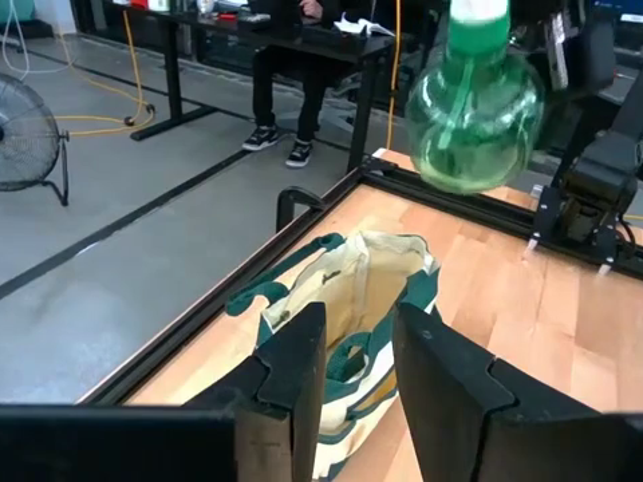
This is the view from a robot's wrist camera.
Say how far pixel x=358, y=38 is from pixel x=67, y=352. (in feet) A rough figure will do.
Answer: 6 feet
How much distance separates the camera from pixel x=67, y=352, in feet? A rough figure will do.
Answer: 5 feet
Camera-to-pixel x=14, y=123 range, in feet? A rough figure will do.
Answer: 7 feet
